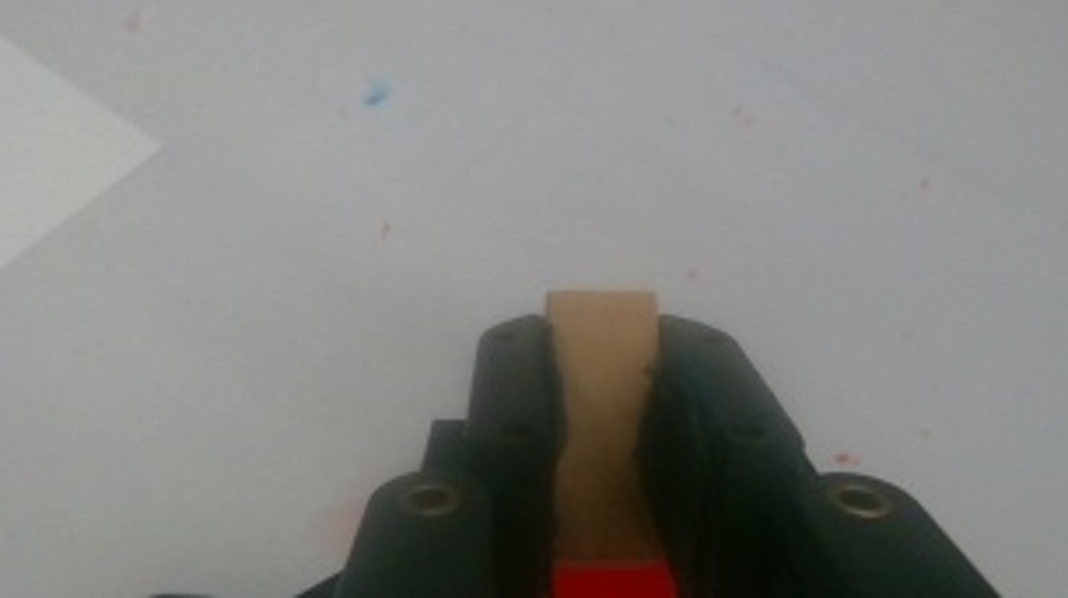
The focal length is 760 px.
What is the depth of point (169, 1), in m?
0.286
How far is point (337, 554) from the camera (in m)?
0.197
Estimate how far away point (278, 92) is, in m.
0.270
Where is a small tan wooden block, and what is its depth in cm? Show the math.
Pixel: (604, 323)
Edges: (602, 291), (605, 560)
Size in pixels = sqrt((605 - 602)^2 + (560 - 291)^2) = 269 px
Actual size: about 3.8 cm
Depth = focal length * actual size / size in pixels = 760 * 3.8 / 269 = 10.7 cm
